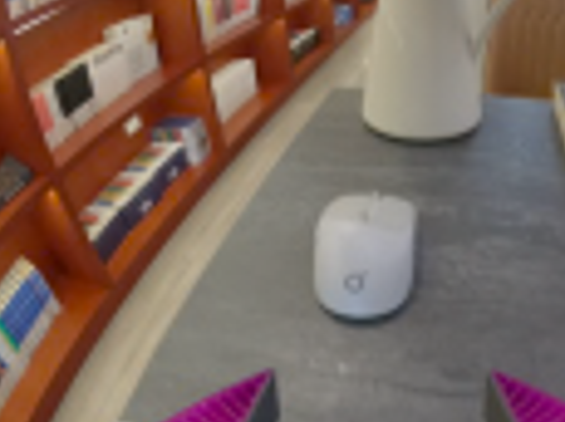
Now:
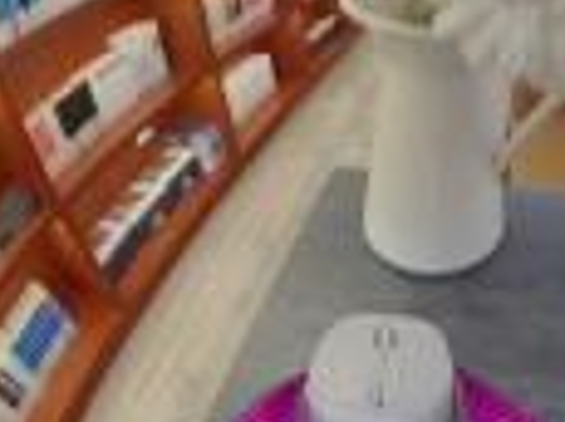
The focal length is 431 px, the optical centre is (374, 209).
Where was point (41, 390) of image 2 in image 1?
[23, 368]
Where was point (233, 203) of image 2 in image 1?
[218, 195]
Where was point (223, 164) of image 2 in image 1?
[208, 158]
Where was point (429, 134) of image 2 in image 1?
[420, 15]
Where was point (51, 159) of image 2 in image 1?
[49, 132]
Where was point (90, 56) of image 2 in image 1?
[89, 44]
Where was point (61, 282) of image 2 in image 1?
[48, 261]
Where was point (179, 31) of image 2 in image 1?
[171, 28]
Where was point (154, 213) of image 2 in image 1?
[141, 200]
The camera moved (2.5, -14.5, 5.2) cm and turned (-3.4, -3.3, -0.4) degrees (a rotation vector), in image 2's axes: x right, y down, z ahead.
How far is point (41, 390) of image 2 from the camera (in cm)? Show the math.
Match in image 1: (23, 368)
Lens distortion: too large to triangulate
Estimated depth ≈ 92.5 cm
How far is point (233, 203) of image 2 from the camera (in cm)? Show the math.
Match in image 1: (218, 195)
Lens distortion: too large to triangulate
Estimated depth ≈ 171.3 cm
